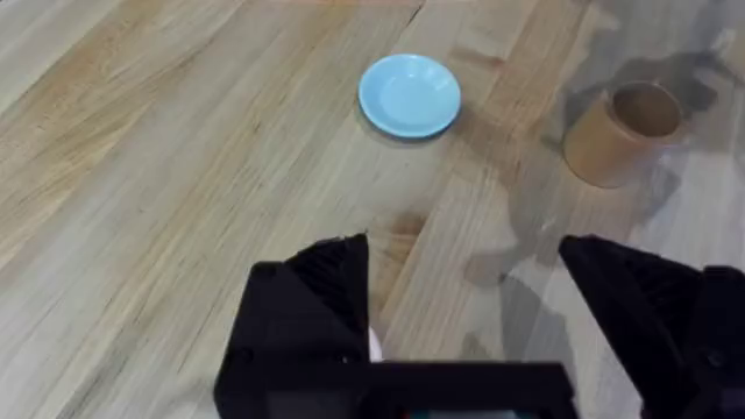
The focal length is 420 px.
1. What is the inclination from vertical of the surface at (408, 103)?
89°.
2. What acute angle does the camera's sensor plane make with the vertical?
66°.
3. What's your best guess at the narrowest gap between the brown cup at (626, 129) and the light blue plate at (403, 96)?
3 inches.
